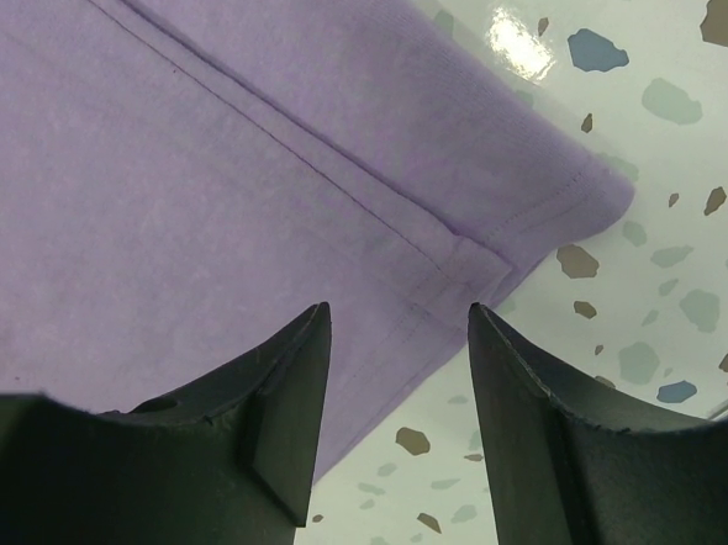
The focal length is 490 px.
<question>Find the distance between the lilac cloth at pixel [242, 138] and the camera. In centimetres, please.</question>
<answer>17 centimeters</answer>
<question>How far laterally do the gripper fingers have to travel to be aligned with the lilac cloth in centimetres?</question>
<answer>5 centimeters to the left</answer>
